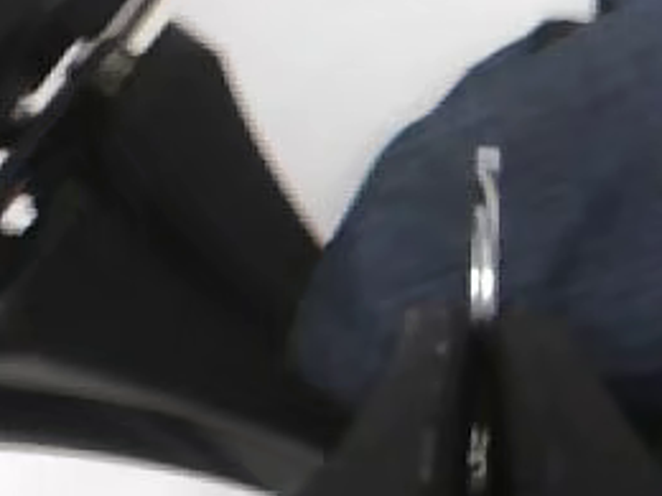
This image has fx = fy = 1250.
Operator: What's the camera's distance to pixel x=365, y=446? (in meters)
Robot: 0.09 meters
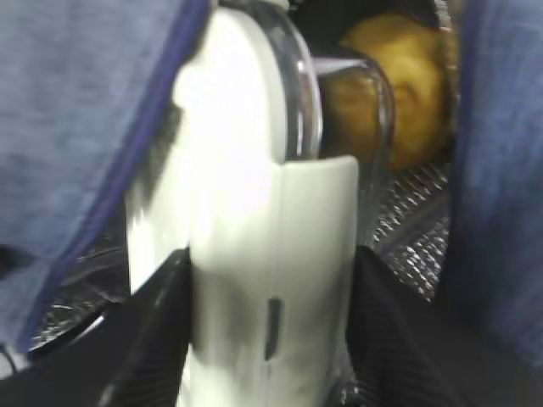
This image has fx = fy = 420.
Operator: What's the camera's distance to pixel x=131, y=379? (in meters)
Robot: 0.07 meters
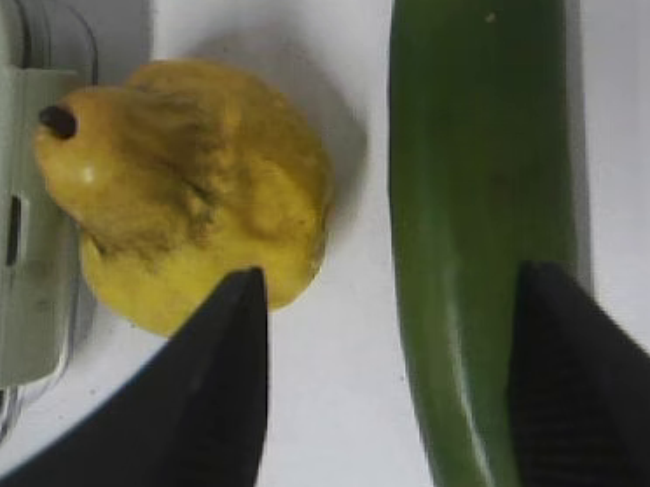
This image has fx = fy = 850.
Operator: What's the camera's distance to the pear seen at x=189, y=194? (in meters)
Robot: 0.20 meters
